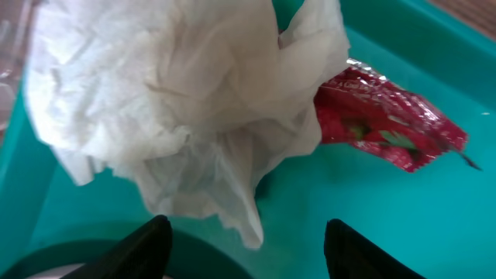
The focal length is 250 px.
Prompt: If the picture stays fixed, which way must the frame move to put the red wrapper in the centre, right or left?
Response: right

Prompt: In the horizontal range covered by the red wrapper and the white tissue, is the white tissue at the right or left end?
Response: left

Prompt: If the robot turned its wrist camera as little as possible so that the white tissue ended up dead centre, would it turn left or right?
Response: left

